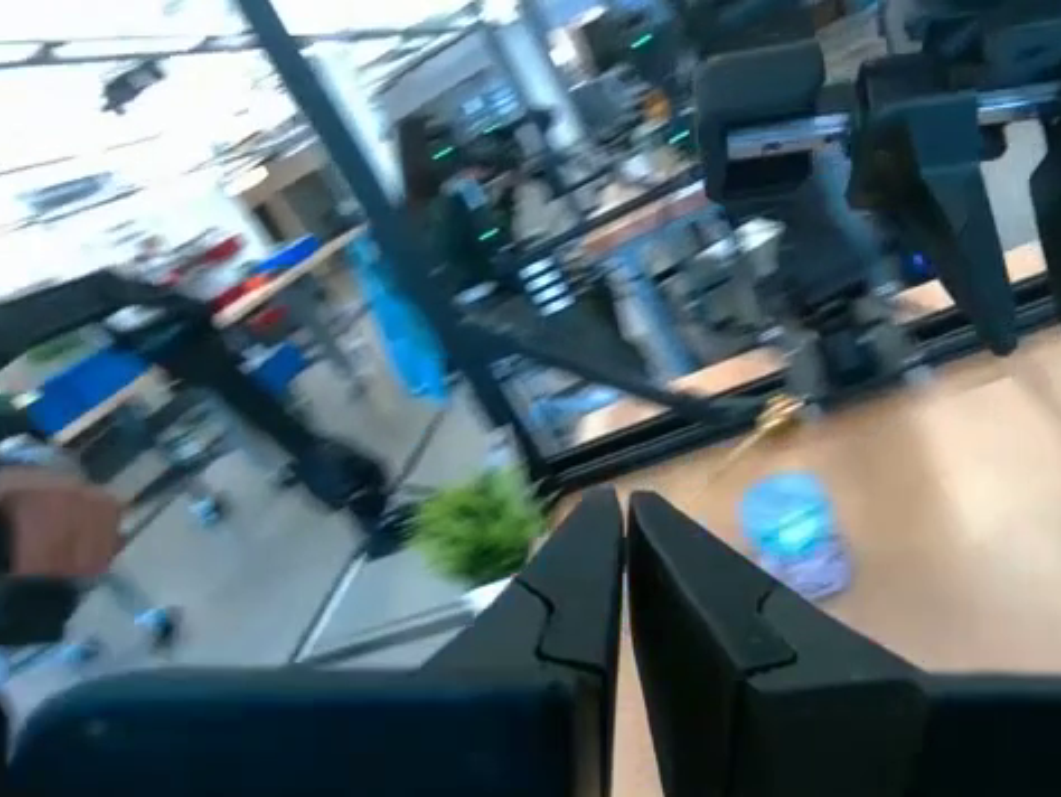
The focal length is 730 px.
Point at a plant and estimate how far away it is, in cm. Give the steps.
Location: (477, 524)
Edges: (426, 556), (534, 502)
Apparent span = √((534 − 426)² + (556 − 502)²) = 121 px
Actual span ≈ 10.3 cm
Distance = focal length × actual span / apparent span = 730 × 10.3 / 121 = 62.1 cm
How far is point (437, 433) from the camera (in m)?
3.774
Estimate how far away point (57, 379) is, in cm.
322.3
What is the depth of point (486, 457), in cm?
317.3
